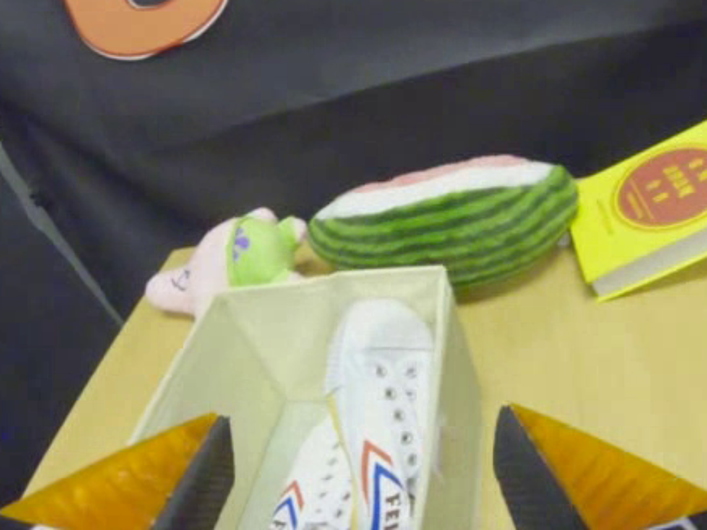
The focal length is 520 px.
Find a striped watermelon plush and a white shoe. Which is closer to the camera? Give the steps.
Striped watermelon plush: at (472, 216), depth ≈ 50.2 cm
White shoe: at (378, 370), depth ≈ 31.9 cm
Compare the depths: 31.9 < 50.2
Answer: white shoe
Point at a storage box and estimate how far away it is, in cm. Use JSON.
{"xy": [248, 365], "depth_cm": 40.8}
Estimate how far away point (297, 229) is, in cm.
63.6
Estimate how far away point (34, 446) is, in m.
0.820
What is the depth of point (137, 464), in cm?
11.1
